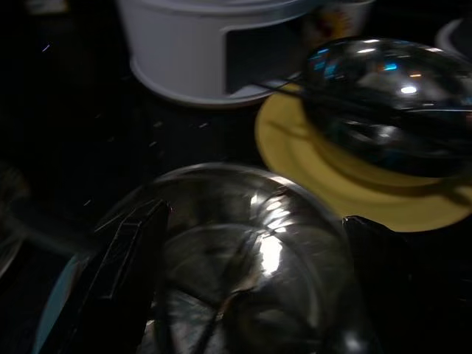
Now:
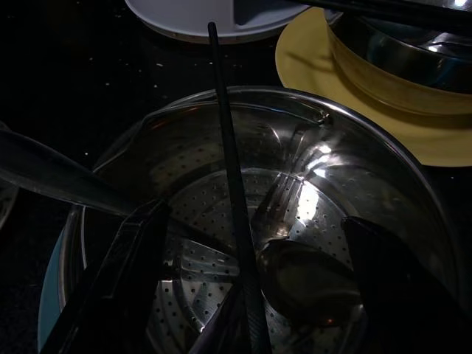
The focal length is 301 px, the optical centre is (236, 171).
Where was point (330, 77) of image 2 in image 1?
[305, 144]
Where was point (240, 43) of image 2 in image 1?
[229, 109]
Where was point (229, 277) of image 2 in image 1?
[200, 321]
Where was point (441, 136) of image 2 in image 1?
[394, 203]
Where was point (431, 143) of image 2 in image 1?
[385, 209]
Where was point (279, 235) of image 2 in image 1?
[245, 286]
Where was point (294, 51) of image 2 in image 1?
[274, 120]
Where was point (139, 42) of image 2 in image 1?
[141, 102]
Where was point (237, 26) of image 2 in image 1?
[226, 95]
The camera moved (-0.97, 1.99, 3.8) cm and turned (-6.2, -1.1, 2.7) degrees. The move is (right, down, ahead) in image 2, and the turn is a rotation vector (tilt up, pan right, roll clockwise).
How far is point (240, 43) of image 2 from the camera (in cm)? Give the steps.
Same point in image 1: (229, 109)
Lens distortion: small
Without the rotation = (229, 109) rotated by (6.2, 1.1, -2.7) degrees = (231, 74)
Disparity in y = 74 - 43 = 31 px
Pixels from centre = 74 - 171 = -97 px
Depth = (focal length · move down - pixels from centre · move ahead) / disparity = (301 · 1.99 - (-97) · 3.8) / 31 = (598.99 - (-368.6)) / 31 = 967.59 / 31 = 31.2 cm
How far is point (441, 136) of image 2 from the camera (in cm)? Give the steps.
Same point in image 1: (394, 203)
Lens distortion: small
Without the rotation = (394, 203) rotated by (6.2, 1.1, -2.7) degrees = (401, 163)
Disparity in x = 401 - 441 = -40 px
Pixels from centre = 401 - 236 = 165 px
Depth = (focal length · move right - pixels from centre · move ahead) / disparity = (301 · (-0.97) - 165 · 3.8) / (-40) = (-291.97 - 627) / (-40) = -918.97 / (-40) = 23.0 cm
